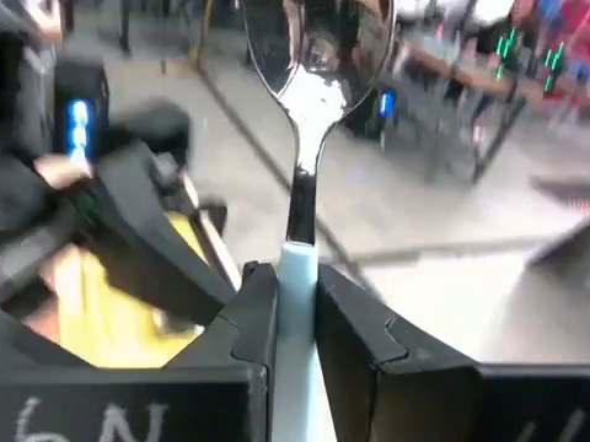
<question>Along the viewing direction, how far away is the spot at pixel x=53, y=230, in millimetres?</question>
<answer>approximately 137 mm</answer>
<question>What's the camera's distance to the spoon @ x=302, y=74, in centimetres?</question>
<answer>approximately 10.3 cm</answer>
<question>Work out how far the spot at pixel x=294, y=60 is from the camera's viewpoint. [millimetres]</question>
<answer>approximately 103 mm</answer>
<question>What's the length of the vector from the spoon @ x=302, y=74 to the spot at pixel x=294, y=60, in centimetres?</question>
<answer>approximately 0.4 cm</answer>
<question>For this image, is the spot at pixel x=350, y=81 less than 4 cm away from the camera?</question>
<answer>no</answer>
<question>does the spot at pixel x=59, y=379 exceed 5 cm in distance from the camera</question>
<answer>no</answer>
